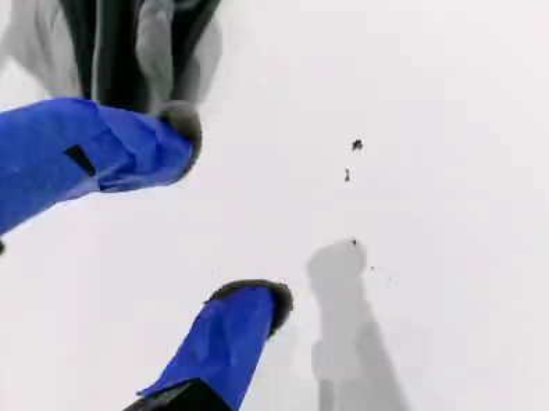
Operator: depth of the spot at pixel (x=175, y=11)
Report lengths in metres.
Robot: 0.261
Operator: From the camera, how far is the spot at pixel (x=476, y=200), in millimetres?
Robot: 139
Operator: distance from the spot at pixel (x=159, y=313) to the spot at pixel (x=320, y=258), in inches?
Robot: 3.1
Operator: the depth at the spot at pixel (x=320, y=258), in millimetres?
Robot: 170
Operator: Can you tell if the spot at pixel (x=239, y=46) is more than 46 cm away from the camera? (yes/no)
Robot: No.
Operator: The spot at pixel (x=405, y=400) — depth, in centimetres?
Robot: 13.6
